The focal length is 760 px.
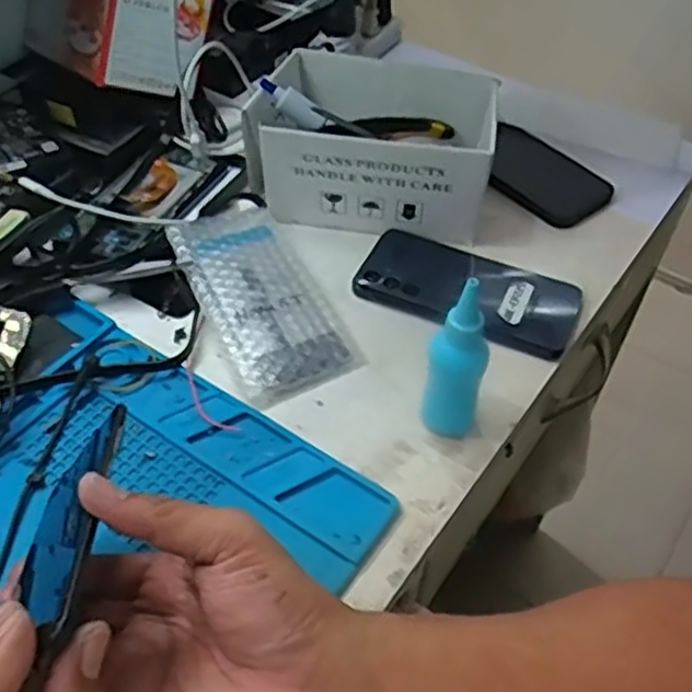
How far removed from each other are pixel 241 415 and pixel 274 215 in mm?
205

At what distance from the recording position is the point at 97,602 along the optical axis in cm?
36.8

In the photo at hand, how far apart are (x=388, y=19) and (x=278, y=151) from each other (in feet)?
1.14

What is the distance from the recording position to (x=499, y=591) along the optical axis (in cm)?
123.5

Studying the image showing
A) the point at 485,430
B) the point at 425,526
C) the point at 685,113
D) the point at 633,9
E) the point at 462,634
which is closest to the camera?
the point at 462,634

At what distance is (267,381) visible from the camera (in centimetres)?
51.5

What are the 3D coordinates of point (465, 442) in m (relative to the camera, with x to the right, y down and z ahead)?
(0.078, 0.063, 0.500)

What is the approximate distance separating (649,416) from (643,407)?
19 mm

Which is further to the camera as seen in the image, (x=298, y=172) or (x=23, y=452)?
(x=298, y=172)

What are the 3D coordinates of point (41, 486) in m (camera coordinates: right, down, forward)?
(-0.186, 0.086, 0.460)

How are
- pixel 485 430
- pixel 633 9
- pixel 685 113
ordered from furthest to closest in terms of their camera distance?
pixel 685 113, pixel 633 9, pixel 485 430

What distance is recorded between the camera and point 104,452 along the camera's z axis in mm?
482

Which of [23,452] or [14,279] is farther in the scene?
[14,279]

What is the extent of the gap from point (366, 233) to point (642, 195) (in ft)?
0.82

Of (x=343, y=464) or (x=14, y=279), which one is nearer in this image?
(x=343, y=464)

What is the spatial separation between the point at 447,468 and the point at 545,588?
868mm

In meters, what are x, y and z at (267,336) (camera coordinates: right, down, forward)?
(-0.056, -0.007, 0.539)

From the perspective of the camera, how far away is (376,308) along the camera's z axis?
574 millimetres

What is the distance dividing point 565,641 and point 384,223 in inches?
14.48

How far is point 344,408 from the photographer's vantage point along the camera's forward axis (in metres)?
0.51

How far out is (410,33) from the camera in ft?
5.18

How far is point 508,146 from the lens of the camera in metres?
0.69

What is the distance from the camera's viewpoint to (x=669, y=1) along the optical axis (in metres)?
1.11
